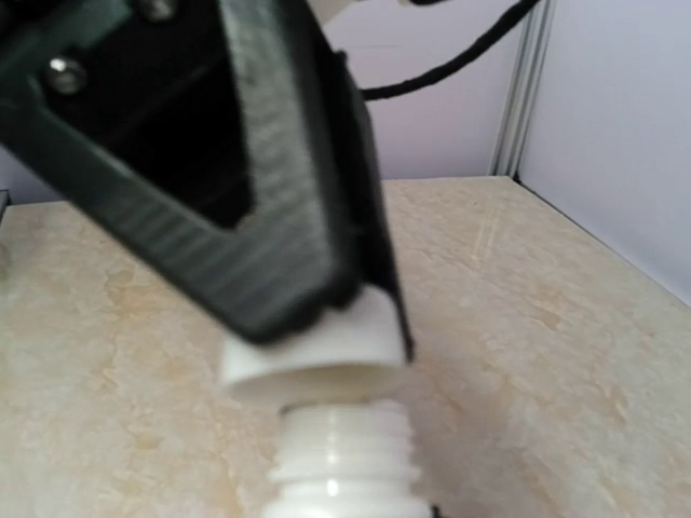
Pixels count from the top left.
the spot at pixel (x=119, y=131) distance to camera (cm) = 10
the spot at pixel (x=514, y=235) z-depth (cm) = 66
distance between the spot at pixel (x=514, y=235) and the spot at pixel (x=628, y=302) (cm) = 16
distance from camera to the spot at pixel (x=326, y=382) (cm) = 7
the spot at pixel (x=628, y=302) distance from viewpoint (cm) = 55
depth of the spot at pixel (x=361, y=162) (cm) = 10
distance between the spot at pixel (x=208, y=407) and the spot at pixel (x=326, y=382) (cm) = 32
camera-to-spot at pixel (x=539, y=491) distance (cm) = 33
